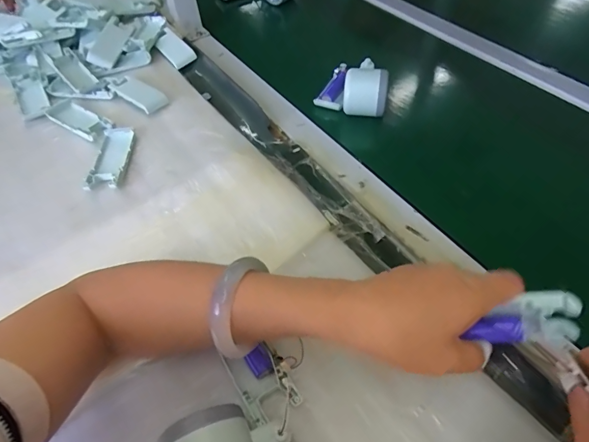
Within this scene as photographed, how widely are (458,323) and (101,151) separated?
1.474 ft

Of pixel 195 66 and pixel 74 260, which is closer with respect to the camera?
pixel 74 260

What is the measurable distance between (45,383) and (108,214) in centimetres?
20.5

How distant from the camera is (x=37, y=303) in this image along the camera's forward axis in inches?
11.06

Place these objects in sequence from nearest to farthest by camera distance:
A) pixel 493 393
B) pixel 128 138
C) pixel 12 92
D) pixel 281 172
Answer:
pixel 493 393, pixel 281 172, pixel 128 138, pixel 12 92

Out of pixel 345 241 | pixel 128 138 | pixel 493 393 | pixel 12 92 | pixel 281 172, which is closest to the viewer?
pixel 493 393

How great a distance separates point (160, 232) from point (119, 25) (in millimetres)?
455

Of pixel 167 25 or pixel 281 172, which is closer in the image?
pixel 281 172

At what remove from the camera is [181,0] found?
0.64 m

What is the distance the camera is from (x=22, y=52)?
633mm

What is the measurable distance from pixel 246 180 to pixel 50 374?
25.4 centimetres

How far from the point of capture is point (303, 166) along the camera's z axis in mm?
464

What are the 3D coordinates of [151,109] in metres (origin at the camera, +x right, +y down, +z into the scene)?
(-0.200, -0.156, 0.542)

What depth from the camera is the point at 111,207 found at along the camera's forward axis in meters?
0.43

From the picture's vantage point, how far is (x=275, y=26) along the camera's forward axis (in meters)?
0.81

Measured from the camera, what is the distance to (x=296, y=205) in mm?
416

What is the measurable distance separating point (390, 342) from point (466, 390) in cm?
10.5

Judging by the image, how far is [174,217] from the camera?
0.41 meters

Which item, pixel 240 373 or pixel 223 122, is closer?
pixel 240 373

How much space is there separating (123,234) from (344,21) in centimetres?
149.1

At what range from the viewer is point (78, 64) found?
0.59 meters

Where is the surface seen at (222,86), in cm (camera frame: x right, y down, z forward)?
(-10.9, -20.4, 58.8)

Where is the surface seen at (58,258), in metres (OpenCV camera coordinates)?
(-0.244, 0.038, 0.402)
